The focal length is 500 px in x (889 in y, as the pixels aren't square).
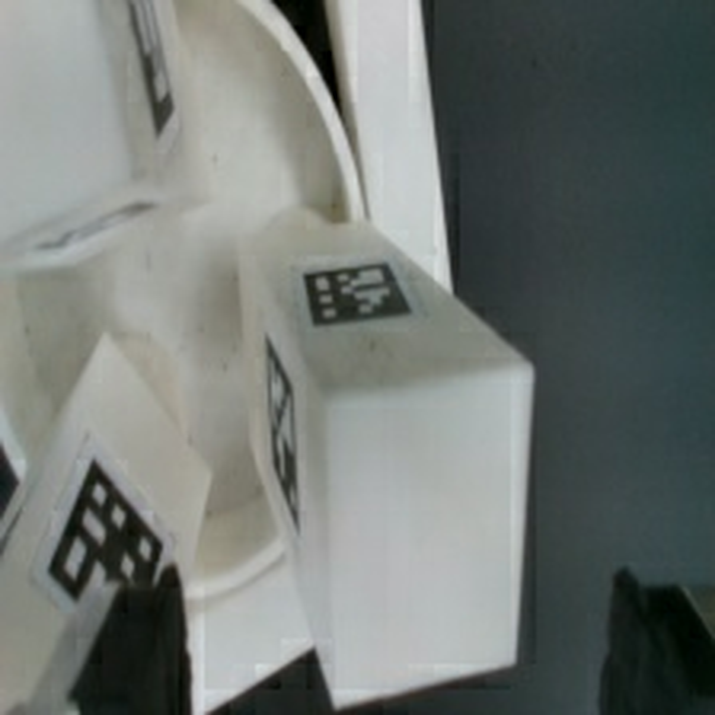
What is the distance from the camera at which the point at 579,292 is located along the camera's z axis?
0.189 meters

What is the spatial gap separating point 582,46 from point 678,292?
72 millimetres

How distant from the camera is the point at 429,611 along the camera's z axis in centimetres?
8.5

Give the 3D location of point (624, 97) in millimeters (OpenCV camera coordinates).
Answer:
(91, -50, 176)

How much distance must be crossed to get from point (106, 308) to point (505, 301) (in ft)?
0.434

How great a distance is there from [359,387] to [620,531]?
18.3 cm

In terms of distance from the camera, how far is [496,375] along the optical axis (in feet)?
0.258

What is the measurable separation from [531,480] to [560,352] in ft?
0.103

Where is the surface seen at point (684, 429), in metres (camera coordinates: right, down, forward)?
(0.135, 0.018, 0.212)

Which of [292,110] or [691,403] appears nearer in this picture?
[292,110]

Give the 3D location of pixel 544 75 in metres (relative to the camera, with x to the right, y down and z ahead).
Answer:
(0.061, -0.052, 0.169)

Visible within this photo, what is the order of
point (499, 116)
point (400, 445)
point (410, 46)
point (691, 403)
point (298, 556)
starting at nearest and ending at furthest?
point (400, 445), point (298, 556), point (410, 46), point (499, 116), point (691, 403)

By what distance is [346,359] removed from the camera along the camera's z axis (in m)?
0.084

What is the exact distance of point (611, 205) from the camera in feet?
0.603

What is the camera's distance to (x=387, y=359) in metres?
0.083

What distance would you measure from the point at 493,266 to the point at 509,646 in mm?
103

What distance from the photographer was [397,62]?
12.9cm

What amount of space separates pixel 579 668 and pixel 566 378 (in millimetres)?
84

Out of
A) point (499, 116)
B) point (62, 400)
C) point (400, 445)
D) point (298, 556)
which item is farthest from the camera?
point (499, 116)

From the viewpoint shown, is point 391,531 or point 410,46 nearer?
point 391,531

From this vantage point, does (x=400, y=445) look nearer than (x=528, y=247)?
Yes

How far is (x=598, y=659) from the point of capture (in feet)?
0.754

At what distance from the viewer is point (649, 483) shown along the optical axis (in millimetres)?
214
